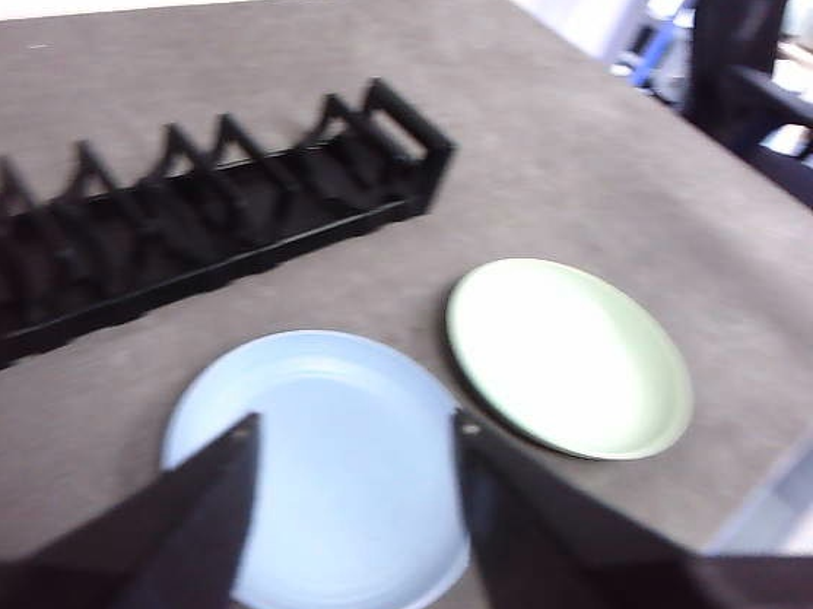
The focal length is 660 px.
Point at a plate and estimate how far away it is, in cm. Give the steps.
Location: (558, 349)
Opposite edges: (454, 287), (683, 431)
Span in the image = √((683 − 454)² + (431 − 287)²) = 271 px
Physical span ≈ 20.8 cm
Depth = focal length × physical span / span in the image = 660 × 20.8 / 271 = 50.7 cm
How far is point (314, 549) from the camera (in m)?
0.392
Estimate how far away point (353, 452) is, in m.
0.441
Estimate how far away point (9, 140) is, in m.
0.565
